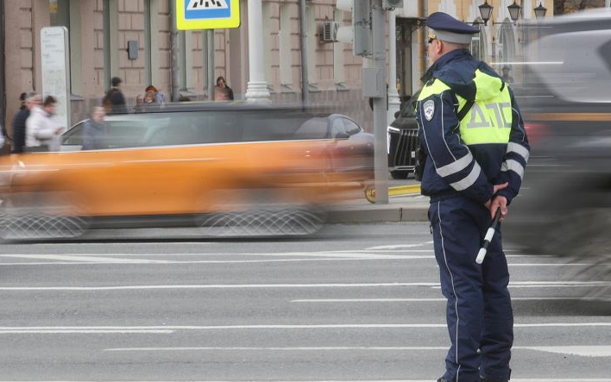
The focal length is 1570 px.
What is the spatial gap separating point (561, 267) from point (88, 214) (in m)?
6.89

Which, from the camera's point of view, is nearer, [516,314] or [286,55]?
[516,314]

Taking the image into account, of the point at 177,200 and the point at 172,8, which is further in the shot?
the point at 172,8

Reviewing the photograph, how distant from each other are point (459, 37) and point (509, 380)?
5.79 ft

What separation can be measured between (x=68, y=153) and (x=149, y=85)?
13.7 m

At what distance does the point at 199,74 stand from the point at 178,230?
16701mm

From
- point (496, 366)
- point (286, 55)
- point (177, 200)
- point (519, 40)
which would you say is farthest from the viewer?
point (519, 40)

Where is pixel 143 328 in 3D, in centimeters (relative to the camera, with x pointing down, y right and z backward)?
(90, -106, -1029)

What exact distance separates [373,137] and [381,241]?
6.58 m

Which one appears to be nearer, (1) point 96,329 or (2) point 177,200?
(1) point 96,329

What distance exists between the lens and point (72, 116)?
1178 inches

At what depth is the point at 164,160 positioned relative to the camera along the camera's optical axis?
55.5 feet

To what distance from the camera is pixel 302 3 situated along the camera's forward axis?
1572 inches

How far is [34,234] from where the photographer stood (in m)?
17.4

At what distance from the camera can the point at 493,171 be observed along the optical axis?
7.31 m

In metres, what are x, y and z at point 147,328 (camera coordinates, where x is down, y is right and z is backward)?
(0.90, -1.04, -10.28)

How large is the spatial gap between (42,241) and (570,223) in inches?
338

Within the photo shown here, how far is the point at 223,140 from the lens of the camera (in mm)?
16946

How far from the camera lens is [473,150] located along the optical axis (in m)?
7.29

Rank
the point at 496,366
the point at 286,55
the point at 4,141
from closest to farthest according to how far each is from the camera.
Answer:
the point at 496,366 → the point at 4,141 → the point at 286,55

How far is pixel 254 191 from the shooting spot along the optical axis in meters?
16.8

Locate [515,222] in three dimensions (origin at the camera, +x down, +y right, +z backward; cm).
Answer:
(21, 141, -1053)

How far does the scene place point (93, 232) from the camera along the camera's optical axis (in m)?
18.0
